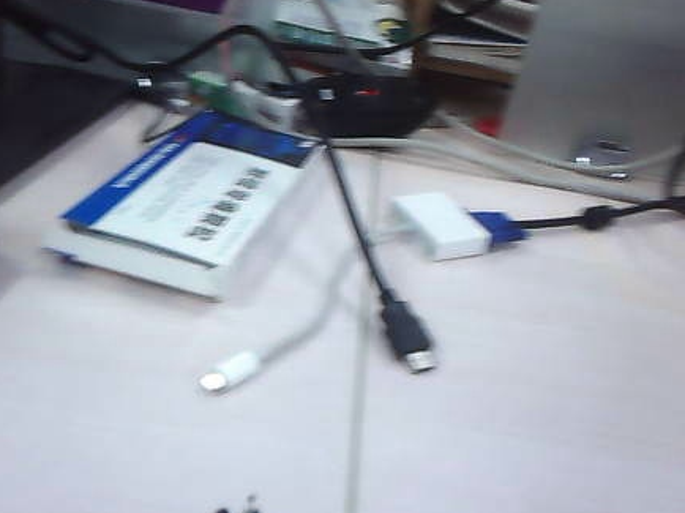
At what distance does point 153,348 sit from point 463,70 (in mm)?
393

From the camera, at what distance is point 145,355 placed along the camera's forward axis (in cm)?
32.1

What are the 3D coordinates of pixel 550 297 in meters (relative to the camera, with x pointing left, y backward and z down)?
(-0.120, -0.424, 0.024)

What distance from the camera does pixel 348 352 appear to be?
0.349 meters

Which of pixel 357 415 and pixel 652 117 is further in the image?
pixel 652 117

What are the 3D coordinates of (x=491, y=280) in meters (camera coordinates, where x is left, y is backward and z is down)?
(-0.088, -0.429, 0.014)

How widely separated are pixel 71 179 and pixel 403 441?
0.272 meters

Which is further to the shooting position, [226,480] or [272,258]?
[272,258]

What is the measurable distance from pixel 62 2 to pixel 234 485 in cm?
42.5

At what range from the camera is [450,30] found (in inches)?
23.79

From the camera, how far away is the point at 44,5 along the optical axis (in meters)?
0.539

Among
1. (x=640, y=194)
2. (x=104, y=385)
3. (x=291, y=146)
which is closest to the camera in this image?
(x=104, y=385)

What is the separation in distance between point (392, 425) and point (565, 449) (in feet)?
0.253

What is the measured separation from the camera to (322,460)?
11.39 inches

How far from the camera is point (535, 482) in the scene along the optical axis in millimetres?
301

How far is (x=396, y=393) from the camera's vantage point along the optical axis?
1.082 feet

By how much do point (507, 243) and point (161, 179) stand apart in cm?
22.2

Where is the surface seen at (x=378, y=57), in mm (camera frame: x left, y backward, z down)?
(-29, -587, -163)

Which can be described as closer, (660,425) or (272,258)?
(660,425)

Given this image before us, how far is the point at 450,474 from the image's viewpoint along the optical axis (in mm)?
295

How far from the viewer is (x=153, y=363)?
0.318 metres

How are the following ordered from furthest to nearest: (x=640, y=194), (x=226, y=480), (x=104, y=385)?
1. (x=640, y=194)
2. (x=104, y=385)
3. (x=226, y=480)

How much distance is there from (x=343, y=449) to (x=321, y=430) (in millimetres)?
13
